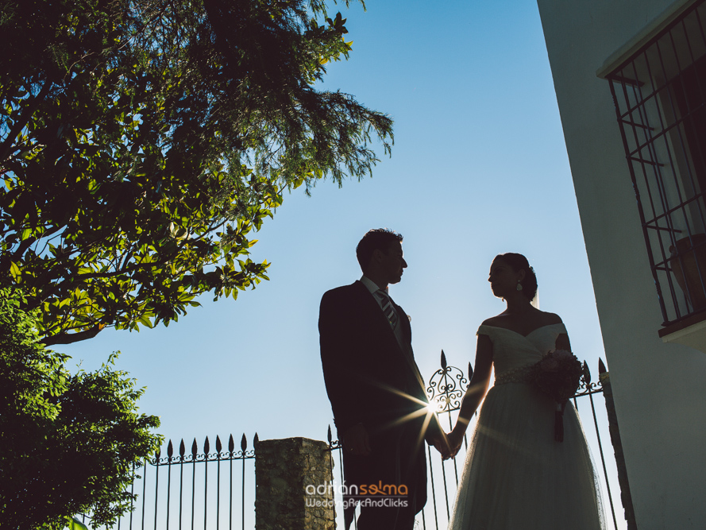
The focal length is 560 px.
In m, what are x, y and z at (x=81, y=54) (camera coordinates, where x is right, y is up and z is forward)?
(-2.25, 1.75, 4.70)

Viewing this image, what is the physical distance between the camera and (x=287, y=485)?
713cm

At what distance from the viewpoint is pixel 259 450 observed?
743 centimetres

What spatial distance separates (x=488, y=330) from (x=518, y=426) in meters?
0.68

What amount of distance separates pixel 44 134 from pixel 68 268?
4.45 feet

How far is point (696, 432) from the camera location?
347 cm

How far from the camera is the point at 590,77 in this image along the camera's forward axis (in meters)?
4.61

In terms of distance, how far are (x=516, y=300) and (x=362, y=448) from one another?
1.80 meters

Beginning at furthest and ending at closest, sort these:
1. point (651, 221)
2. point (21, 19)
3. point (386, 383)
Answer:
point (21, 19) > point (651, 221) > point (386, 383)

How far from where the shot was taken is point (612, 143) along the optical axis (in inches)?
170

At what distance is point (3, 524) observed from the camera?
14.9 feet

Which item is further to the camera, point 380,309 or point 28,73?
point 28,73

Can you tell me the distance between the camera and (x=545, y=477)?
335cm

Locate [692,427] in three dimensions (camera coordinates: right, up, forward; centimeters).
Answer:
(212, -101, 349)

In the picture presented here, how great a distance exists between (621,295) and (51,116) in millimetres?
5103

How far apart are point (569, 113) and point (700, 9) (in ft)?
3.83

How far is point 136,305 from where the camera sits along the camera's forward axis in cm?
634

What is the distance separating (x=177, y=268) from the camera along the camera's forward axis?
6.70 meters

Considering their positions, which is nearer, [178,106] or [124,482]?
[178,106]

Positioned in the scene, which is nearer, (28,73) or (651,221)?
(651,221)

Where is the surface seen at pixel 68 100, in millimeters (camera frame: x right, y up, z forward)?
(-2496, 1443, 4976)

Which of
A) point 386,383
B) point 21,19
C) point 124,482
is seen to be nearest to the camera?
point 386,383

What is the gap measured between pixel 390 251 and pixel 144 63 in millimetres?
2586
